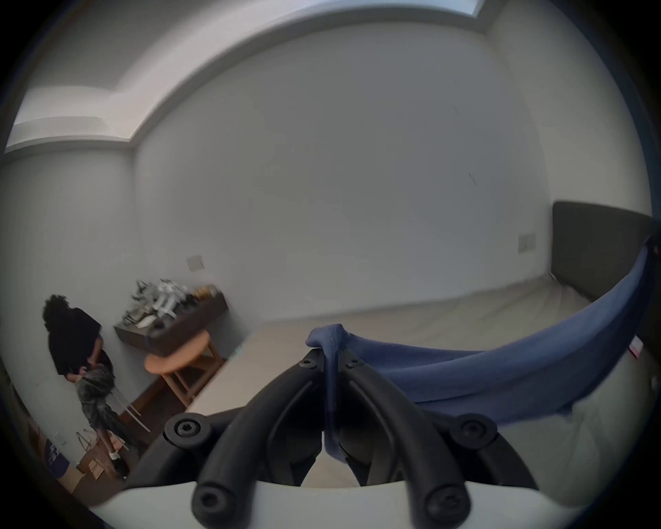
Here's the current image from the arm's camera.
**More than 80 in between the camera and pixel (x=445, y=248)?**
No

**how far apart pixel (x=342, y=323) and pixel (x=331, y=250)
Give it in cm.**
38.3 cm

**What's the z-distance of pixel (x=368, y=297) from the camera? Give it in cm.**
103.4 cm

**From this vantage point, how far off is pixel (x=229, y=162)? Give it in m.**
0.950 m

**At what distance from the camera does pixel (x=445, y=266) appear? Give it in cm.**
91.2 cm

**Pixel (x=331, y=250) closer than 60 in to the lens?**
Yes

